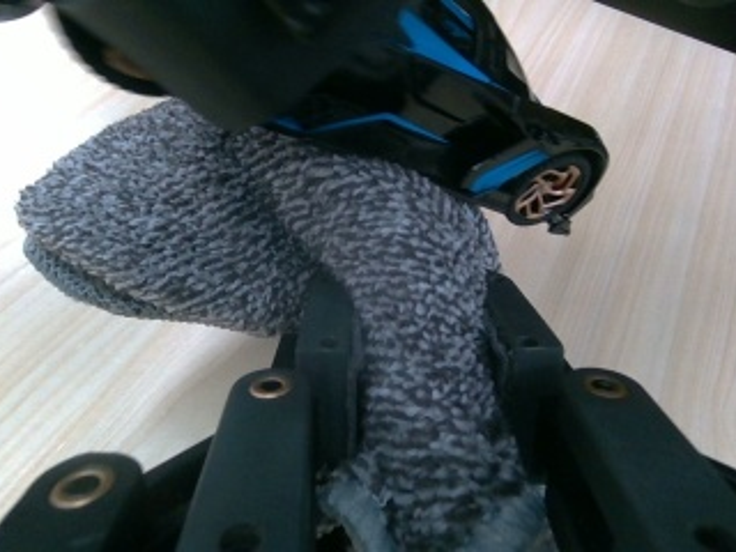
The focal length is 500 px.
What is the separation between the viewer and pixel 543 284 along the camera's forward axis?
0.226 m

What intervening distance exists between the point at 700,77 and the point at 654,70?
3.2 centimetres

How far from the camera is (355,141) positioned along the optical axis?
0.087m

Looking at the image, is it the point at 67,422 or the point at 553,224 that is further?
the point at 67,422

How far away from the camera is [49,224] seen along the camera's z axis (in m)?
0.096

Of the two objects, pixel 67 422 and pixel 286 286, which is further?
pixel 67 422

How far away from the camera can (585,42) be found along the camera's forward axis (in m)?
0.333

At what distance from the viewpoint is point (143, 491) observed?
5.7 centimetres

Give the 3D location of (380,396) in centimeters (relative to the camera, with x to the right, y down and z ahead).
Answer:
(0.2, 1.8, 7.3)

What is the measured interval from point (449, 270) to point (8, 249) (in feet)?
0.671

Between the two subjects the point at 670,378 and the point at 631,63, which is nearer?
the point at 670,378

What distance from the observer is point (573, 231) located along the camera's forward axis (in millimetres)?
244

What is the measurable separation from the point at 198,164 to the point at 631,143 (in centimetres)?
26.8

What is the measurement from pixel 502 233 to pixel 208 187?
6.81 inches

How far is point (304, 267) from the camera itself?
0.100 meters

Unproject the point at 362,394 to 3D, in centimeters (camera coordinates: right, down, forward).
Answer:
(-0.1, 1.8, 7.5)

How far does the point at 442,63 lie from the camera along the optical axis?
0.085 metres

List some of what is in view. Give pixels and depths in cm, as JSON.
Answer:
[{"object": "copper-coloured hub", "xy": [548, 192], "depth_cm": 11.3}]
